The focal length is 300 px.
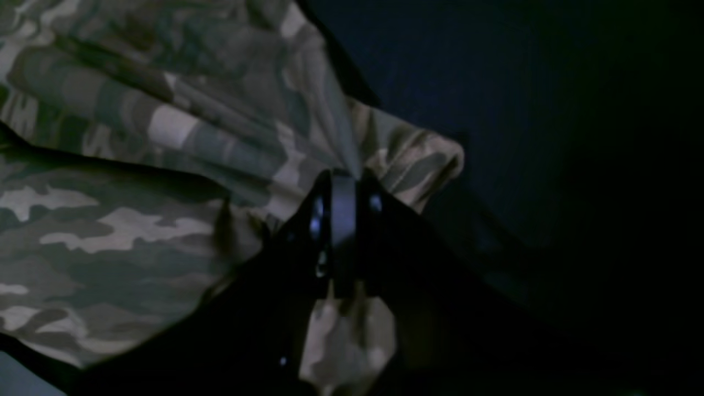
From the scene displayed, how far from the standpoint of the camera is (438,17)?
184mm

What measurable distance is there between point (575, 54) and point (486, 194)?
108 mm

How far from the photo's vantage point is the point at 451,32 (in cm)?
18.5

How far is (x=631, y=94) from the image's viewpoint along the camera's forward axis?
19.2 cm

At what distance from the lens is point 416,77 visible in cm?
18.2

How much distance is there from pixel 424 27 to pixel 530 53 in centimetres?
6.9

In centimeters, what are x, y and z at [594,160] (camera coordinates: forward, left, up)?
(19.0, -15.3, 2.4)

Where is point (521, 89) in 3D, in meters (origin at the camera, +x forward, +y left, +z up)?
(0.187, -0.105, 0.068)

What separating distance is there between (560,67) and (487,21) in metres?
0.055

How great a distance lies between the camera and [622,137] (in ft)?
0.628

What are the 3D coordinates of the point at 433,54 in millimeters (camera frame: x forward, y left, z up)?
(183, -49, 88)

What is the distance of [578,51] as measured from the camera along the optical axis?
19.1 centimetres

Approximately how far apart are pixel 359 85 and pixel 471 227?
109 mm

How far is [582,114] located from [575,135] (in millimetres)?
14

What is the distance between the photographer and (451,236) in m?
0.183

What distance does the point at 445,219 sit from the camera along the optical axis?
0.183 metres

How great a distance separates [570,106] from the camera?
190mm

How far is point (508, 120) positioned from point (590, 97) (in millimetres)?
57
